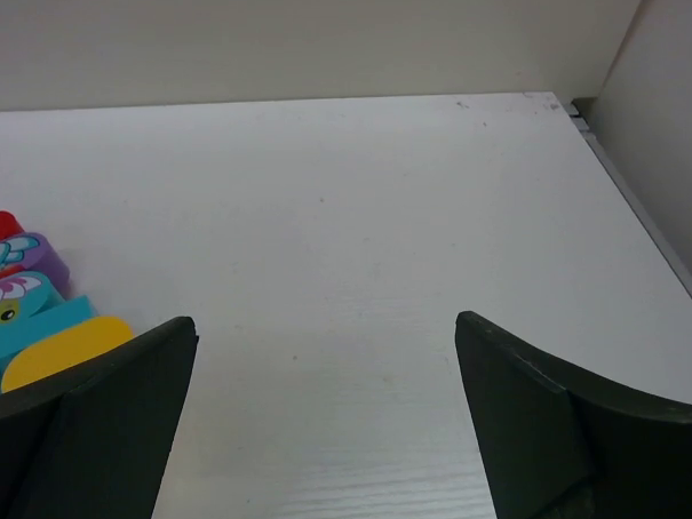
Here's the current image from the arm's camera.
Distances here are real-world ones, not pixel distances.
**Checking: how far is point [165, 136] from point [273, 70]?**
0.14 meters

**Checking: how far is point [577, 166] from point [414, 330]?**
0.25 meters

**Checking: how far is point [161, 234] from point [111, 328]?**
0.15 meters

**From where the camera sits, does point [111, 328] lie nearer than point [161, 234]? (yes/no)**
yes

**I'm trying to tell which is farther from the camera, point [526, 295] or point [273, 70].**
point [273, 70]

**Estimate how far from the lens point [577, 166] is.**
0.43 meters

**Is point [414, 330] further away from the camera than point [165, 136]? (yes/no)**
no

